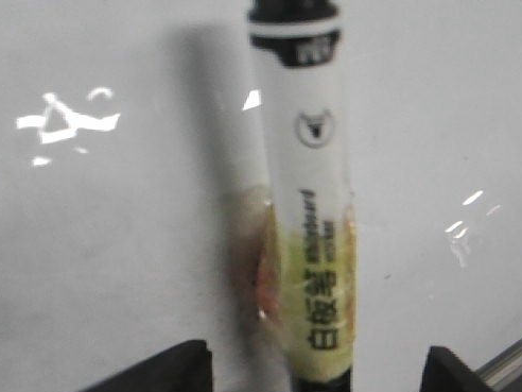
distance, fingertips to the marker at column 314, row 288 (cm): 2.8
